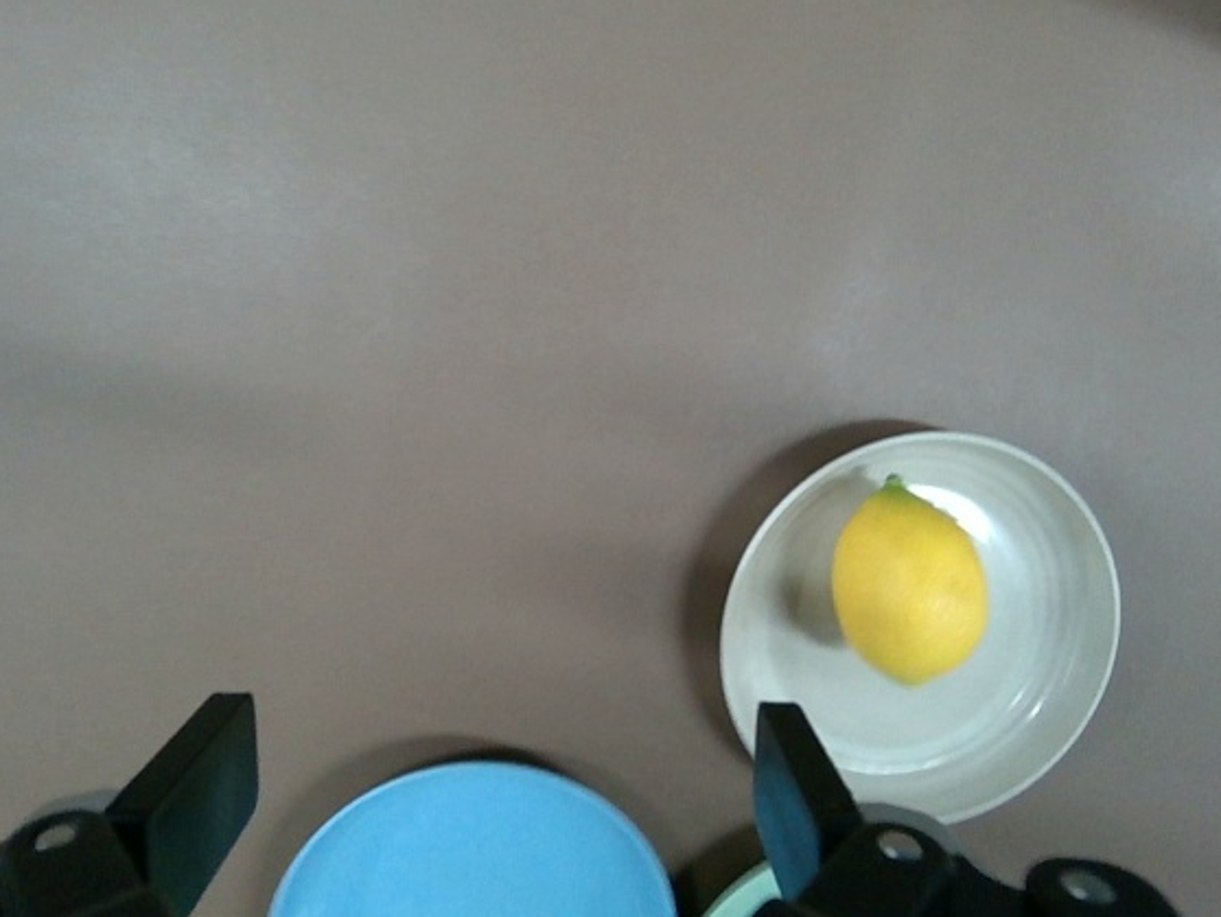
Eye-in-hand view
Query: Find the true width of the yellow lemon seen at (911, 583). Use centimeters. Reply in plain English.
Result: Looks like 7.0 centimeters.
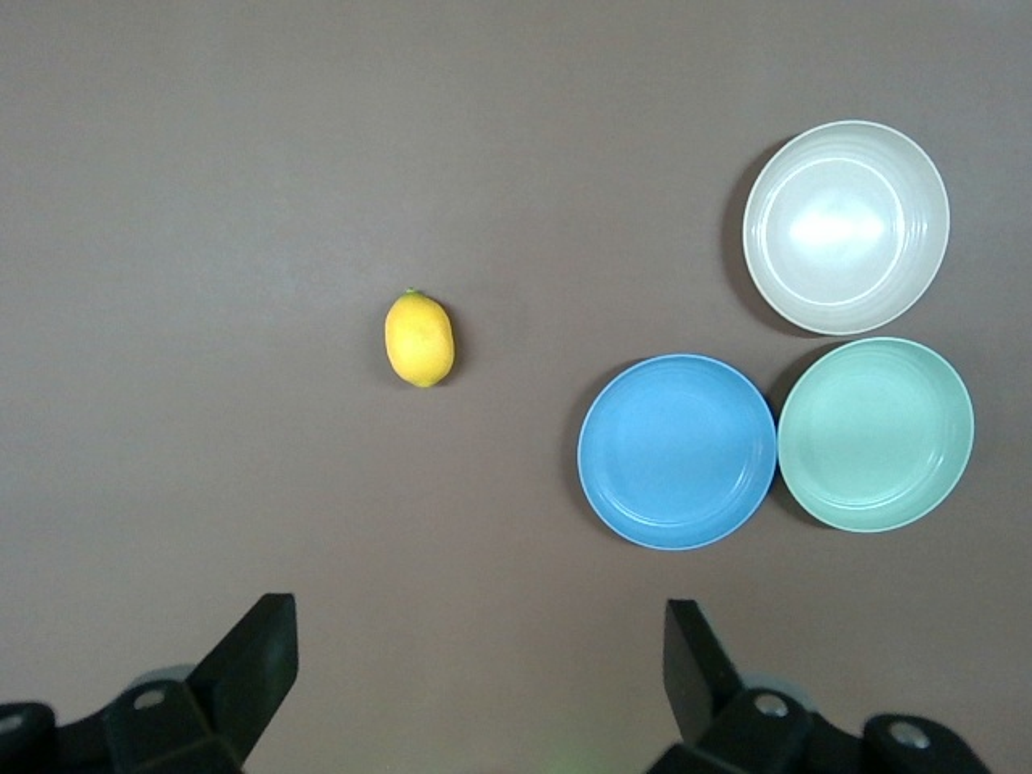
Query: Find the true width of the lemon seen at (420, 337). Use centimeters. Reply in plain English.
Result: Looks like 6.4 centimeters.
